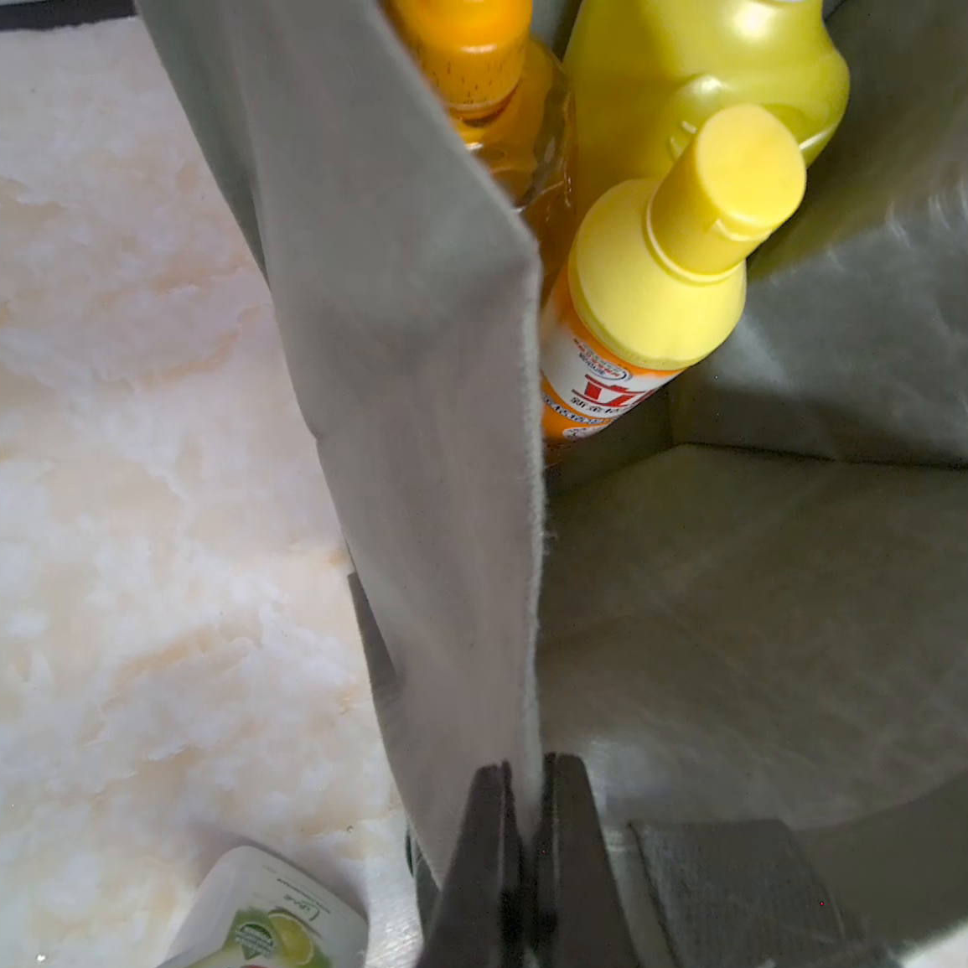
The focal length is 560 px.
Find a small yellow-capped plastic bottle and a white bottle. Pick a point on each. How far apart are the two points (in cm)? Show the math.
Small yellow-capped plastic bottle: pixel (647, 298), depth ≈ 15.0 cm
White bottle: pixel (267, 940), depth ≈ 23.5 cm
Gap in the image plane ≈ 26.5 cm
Depth gap = 23.5 - 15.0 = 8.5 cm
Distance = √(gap in the image plane² + depth gap²) = √(26.5² + 8.5²) = 27.8 cm
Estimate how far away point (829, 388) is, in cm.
21.5
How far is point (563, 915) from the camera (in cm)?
6.2
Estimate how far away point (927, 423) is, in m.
0.193
